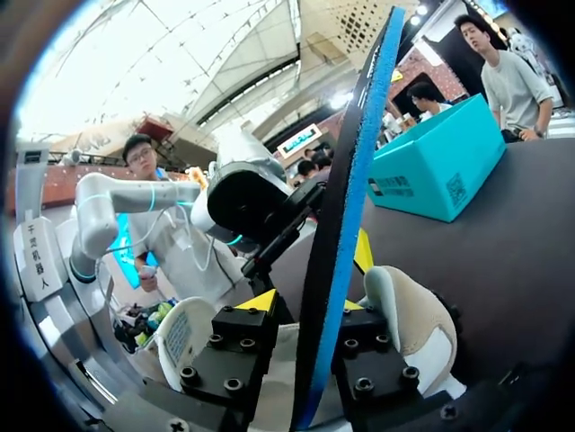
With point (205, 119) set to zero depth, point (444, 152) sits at -4.91 m.
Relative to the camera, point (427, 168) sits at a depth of 0.23 m.
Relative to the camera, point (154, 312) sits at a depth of 1.37 m.
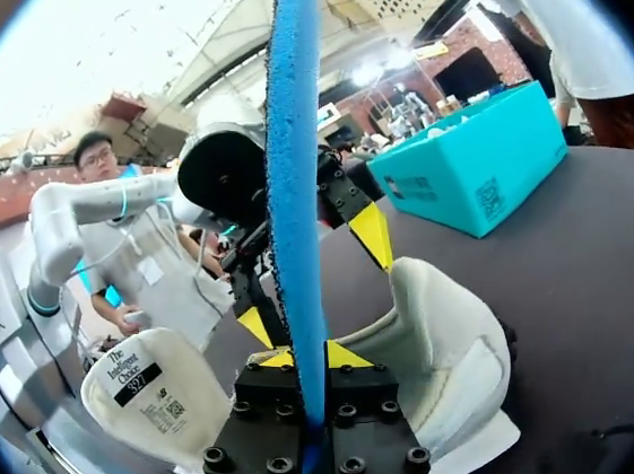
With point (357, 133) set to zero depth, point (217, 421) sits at -6.48 m.
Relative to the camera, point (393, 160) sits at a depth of 0.39 m.
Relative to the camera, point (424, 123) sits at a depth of 3.66 m.
